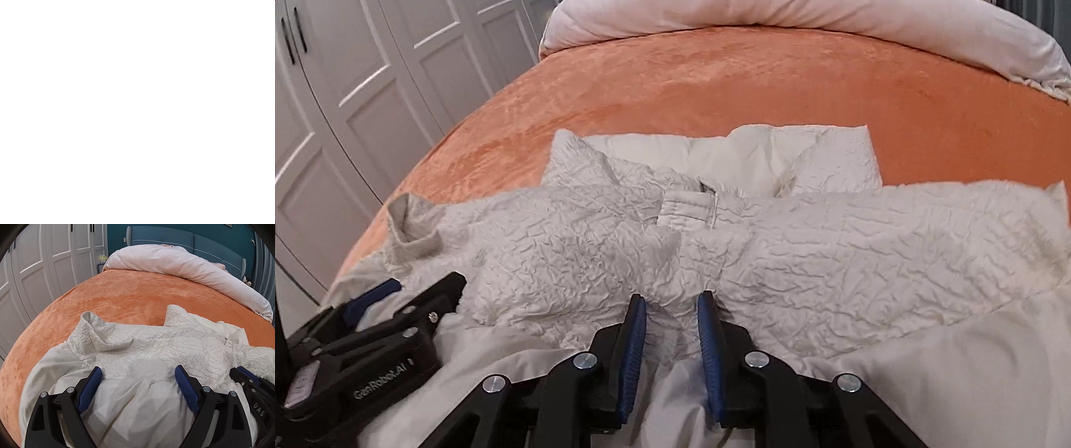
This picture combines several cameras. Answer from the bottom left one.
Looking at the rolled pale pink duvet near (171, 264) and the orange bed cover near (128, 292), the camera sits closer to the orange bed cover.
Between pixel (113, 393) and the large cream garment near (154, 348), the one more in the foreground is pixel (113, 393).
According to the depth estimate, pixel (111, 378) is 10.3 centimetres from the camera.
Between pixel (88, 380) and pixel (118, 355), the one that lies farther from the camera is pixel (118, 355).
